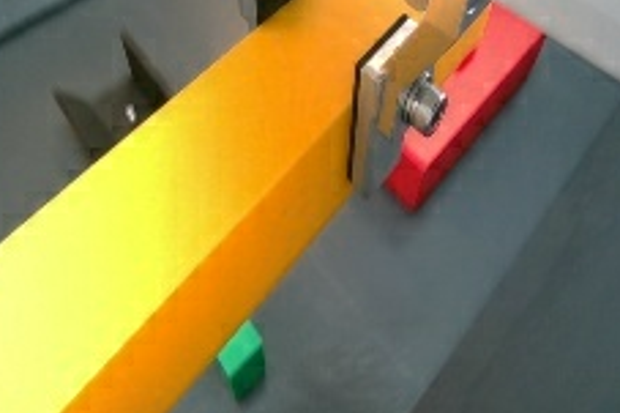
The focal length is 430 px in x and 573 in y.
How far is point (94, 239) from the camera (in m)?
0.108
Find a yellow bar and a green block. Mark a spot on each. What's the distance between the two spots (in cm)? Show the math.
Yellow bar: pixel (88, 324), depth ≈ 9.8 cm
Green block: pixel (241, 359), depth ≈ 29.8 cm
Difference in the image plane ≈ 5.8 cm
Depth difference = 29.8 - 9.8 = 20.0 cm
Distance = sqrt(difference in the image plane^2 + depth difference^2) = sqrt(5.8^2 + 20.0^2) = 20.8 cm
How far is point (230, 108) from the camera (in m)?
0.128
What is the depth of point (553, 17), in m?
0.062
